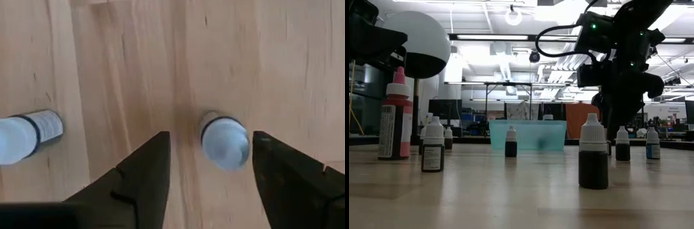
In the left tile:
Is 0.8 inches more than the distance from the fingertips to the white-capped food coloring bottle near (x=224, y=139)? yes
